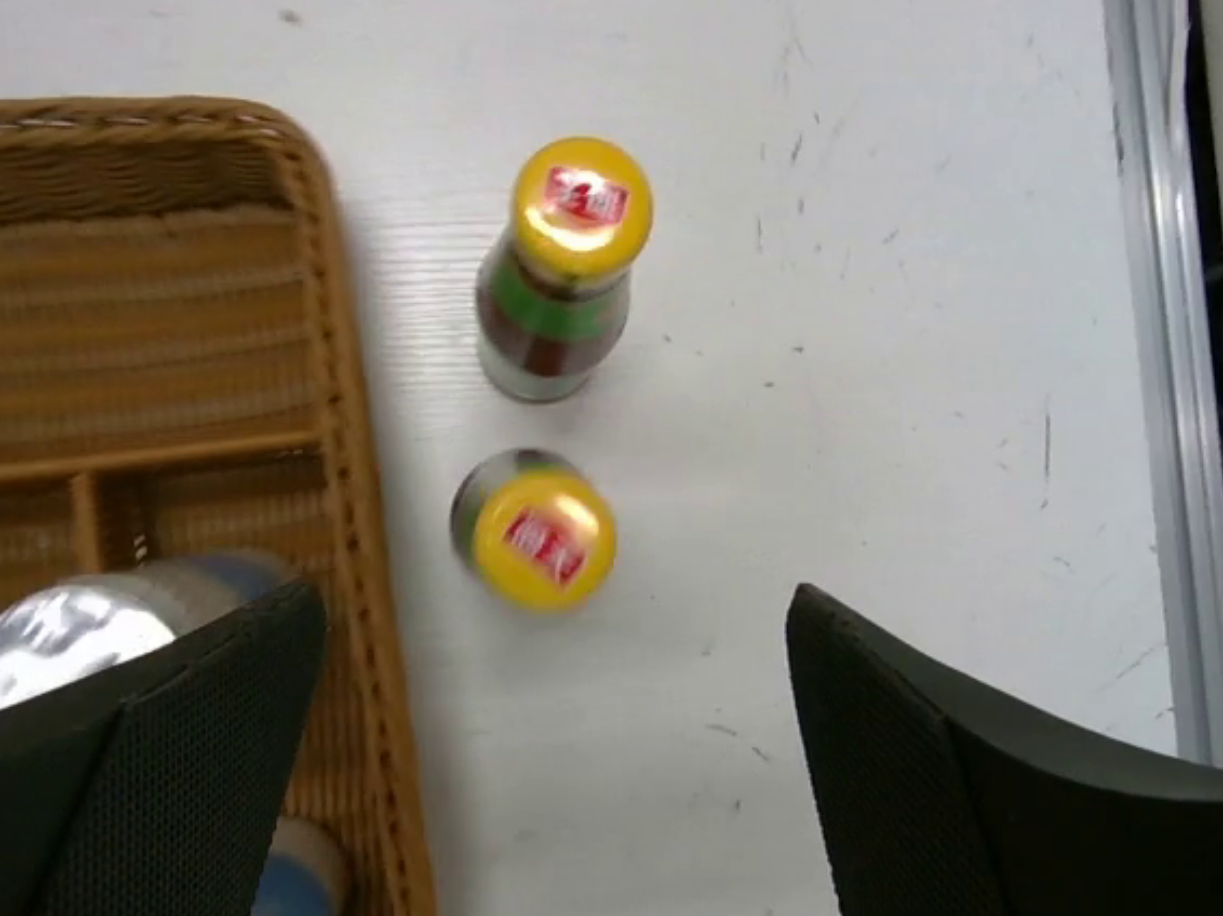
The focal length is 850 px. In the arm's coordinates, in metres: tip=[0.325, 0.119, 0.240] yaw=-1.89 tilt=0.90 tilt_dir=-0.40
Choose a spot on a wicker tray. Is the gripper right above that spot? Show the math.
Wicker tray: at (128, 361)
Spot straight below the gripper: (541, 584)
Error right in the picture ≈ -0.166 m
Error up in the picture ≈ 0.079 m
Picture right, in the arm's axes = (cos(yaw), sin(yaw)) = (cos(-1.89), sin(-1.89)) = (-0.314, -0.949)
Picture up, in the arm's axes = (-sin(yaw), cos(yaw)) = (0.949, -0.314)
Move = error right × picture right + error up × picture up = -0.166 × (-0.314, -0.949) + 0.079 × (0.949, -0.314) = (0.127, 0.133) m
Goal = tip + move = (0.325, 0.119) + (0.127, 0.133) = (0.452, 0.252) m
Distance to move = √(0.127² + 0.133²) = 0.184 m
Lined up (within 0.02 m)? 0.184 ≥ 0.02, so no
